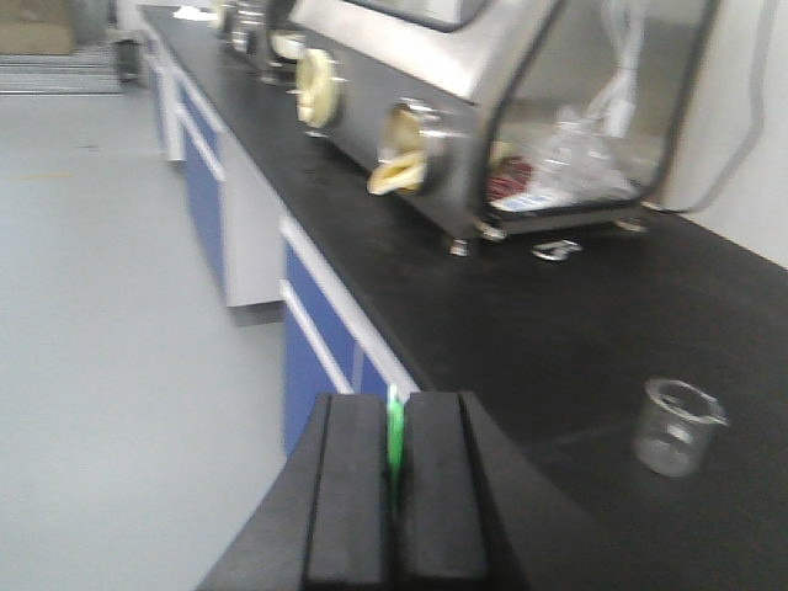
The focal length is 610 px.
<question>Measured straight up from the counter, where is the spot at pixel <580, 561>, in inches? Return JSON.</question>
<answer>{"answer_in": 13.6}</answer>
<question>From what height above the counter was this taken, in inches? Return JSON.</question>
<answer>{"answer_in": 16.0}</answer>
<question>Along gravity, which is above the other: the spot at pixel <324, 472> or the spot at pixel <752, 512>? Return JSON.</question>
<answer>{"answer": "spot at pixel <324, 472>"}</answer>
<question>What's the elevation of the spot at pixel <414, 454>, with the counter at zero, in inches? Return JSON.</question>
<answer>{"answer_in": 13.1}</answer>
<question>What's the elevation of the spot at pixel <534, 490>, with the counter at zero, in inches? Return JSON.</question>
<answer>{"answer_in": 13.4}</answer>
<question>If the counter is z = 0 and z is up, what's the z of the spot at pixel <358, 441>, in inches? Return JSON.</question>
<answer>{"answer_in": 13.1}</answer>
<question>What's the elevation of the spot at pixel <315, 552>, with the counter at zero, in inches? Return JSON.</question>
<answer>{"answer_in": 13.4}</answer>
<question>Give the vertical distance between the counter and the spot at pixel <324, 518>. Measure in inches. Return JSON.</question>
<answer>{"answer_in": 13.3}</answer>
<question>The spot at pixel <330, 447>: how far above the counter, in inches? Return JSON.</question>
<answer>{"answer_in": 13.1}</answer>
